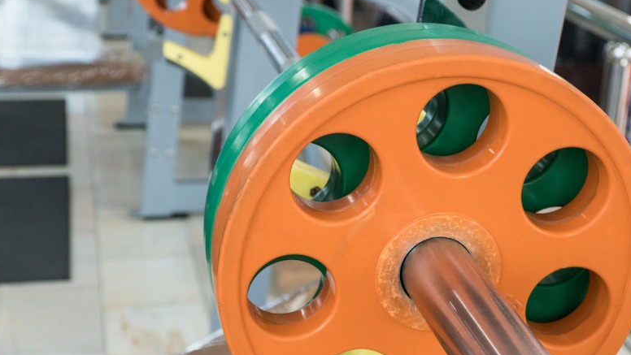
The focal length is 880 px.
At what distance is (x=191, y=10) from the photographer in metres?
2.05

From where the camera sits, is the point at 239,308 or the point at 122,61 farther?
the point at 122,61

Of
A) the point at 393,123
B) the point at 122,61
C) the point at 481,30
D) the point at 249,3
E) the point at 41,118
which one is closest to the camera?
the point at 393,123

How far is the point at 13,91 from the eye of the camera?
3.53 meters

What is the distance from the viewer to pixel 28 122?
4.25 metres

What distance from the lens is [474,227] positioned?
60 cm

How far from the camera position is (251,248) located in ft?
1.84

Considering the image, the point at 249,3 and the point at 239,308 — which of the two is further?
the point at 249,3

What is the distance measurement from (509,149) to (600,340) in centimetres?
17

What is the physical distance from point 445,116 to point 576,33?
8.26 metres

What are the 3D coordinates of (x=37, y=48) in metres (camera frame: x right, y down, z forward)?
(-1.73, -0.80, 5.41)

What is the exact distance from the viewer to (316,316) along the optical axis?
608mm

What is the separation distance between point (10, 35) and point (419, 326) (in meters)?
5.54

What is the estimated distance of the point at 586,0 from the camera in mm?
1697

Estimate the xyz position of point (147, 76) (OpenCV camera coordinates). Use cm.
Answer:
(-71, -42, 368)

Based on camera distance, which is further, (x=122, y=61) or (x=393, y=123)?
(x=122, y=61)

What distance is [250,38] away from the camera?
5.99 feet

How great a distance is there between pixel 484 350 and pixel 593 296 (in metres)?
0.23

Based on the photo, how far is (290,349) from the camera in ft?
1.96

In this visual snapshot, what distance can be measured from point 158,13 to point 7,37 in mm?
3958

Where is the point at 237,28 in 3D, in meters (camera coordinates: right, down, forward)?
(-0.16, -0.31, 1.85)

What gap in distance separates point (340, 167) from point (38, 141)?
11.8ft

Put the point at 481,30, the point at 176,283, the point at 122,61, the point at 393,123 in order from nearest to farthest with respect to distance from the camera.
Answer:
the point at 393,123 < the point at 481,30 < the point at 176,283 < the point at 122,61
